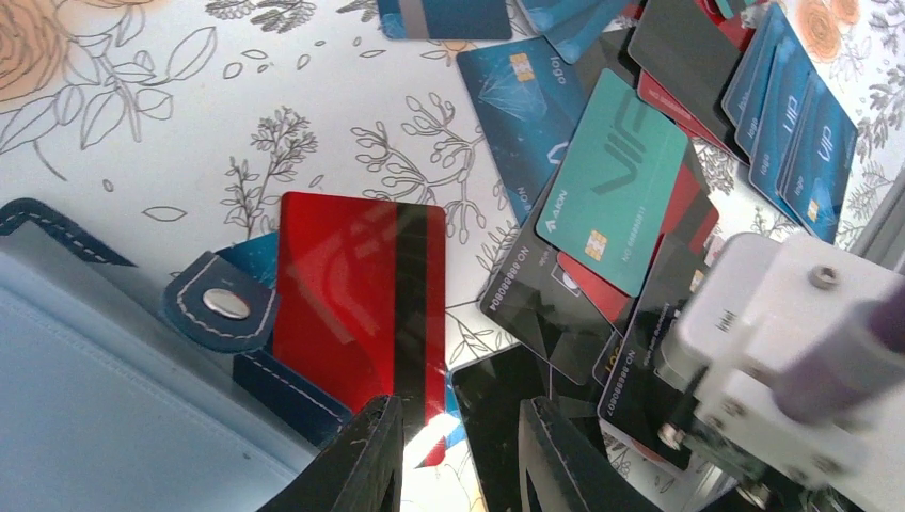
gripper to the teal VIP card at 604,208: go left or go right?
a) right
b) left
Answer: a
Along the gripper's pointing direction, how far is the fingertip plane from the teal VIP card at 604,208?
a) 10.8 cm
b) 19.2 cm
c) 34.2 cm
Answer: a
